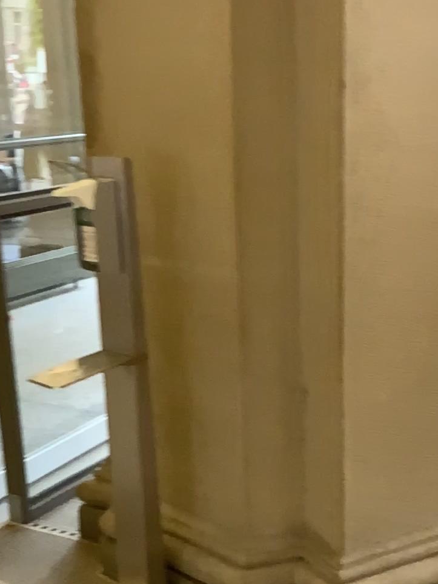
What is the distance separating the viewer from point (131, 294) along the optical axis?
8.57ft

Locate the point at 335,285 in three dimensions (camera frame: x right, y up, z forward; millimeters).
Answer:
(291, 15, 2412)

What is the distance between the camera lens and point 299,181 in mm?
2481

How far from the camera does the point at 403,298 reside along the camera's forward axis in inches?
98.2

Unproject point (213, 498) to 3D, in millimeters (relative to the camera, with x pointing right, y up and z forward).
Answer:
(-16, -588, 2702)

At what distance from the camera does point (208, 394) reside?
2.64m

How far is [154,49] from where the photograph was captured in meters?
2.58

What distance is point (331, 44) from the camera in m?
2.33

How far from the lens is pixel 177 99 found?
256 cm

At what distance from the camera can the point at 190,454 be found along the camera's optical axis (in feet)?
9.09

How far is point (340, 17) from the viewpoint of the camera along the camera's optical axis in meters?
2.28

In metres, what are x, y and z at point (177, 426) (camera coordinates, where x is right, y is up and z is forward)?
(-0.12, -0.39, 2.81)
